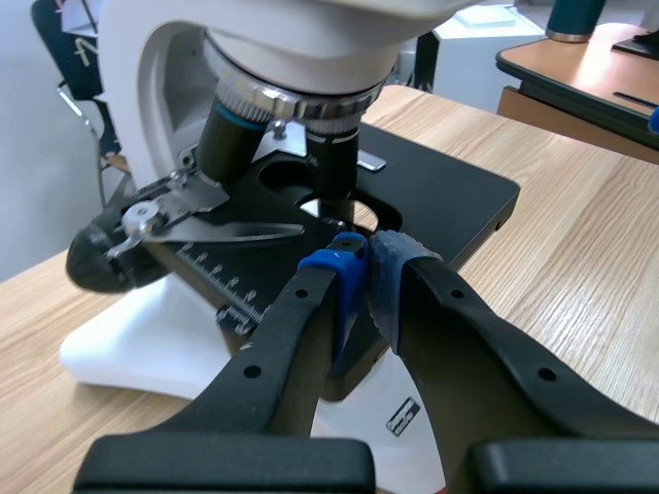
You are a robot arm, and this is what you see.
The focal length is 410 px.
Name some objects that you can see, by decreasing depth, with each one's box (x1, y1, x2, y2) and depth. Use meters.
1. white cabinet: [432, 5, 545, 112]; 1.694 m
2. black chair: [31, 0, 120, 207]; 1.088 m
3. wooden desk: [497, 24, 659, 164]; 0.767 m
4. wooden desk: [0, 87, 659, 494]; 0.408 m
5. white microscope: [61, 0, 518, 494]; 0.150 m

